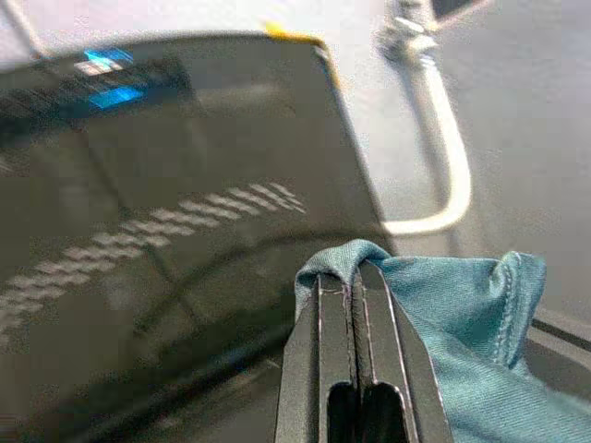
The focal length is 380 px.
Input: How long would a straight line from pixel column 323, row 317 to pixel column 168, row 389 be (centimeters)? A rough figure will do. Number only.
Output: 30
Input: How much distance lies between pixel column 497, row 295 and pixel column 571, row 175, point to point (centimeters)? A rough figure will do. Number only.
Output: 55
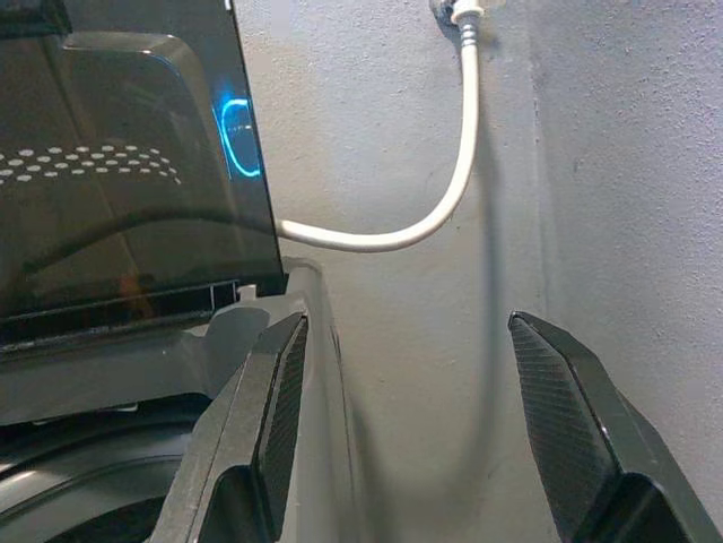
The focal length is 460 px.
Input: How long would a straight line from pixel column 435, row 184 to pixel column 521, row 338 be (centimeters)? A rough figure will do. Number only.
Output: 50
Input: How much distance lies between pixel column 325, row 108 and pixel column 380, row 473, point to point (centimeters)? A rough figure will do. Number only.
Output: 52
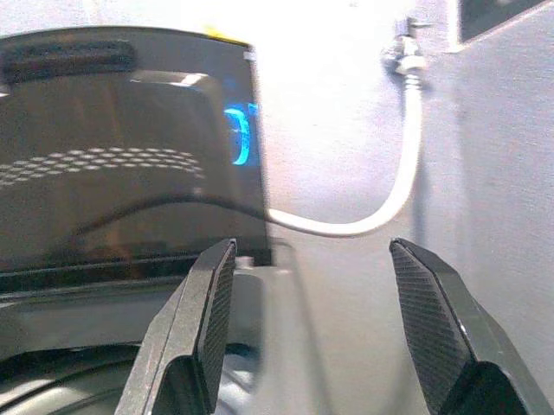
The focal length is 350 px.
Input: How long would a straight line from pixel column 175, row 226 to pixel column 189, row 379 be (centimeters)? A rough figure will do. Number only.
Output: 37
Input: How much distance lies between pixel column 143, row 63 and pixel column 15, row 36, point to point (centimeters)? A rough figure will do. Number only.
Output: 13
